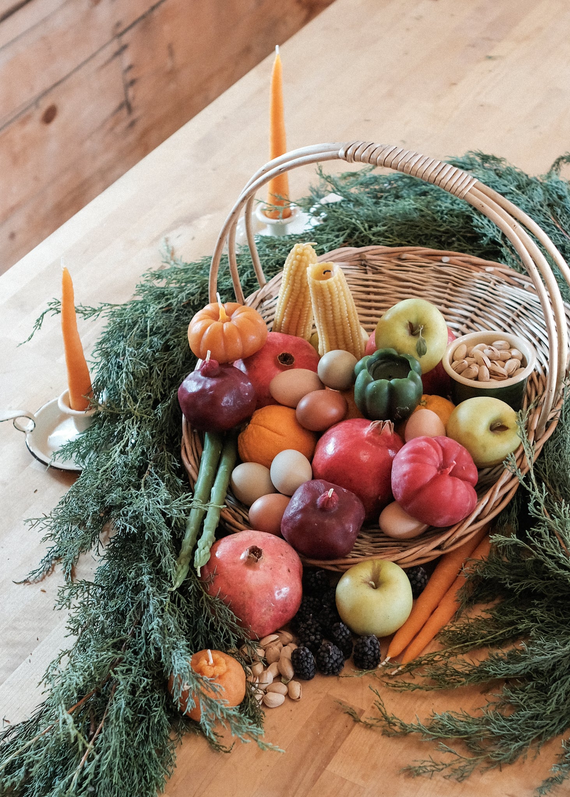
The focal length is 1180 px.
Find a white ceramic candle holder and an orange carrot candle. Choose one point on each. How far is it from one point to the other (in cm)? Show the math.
White ceramic candle holder: at (283, 224), depth ≈ 119.5 cm
Orange carrot candle: at (278, 144), depth ≈ 115.9 cm
Offset across the image ≈ 7.3 cm
Depth offset = 119.5 - 115.9 = 3.6 cm
Straight-line distance = √(offset across the image² + depth offset²) = √(7.3² + 3.6²) = 8.1 cm
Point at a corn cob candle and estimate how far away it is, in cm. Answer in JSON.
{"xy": [295, 294], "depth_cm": 102.8}
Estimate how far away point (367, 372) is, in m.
0.965
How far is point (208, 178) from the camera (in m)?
1.286
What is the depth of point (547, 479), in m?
0.942
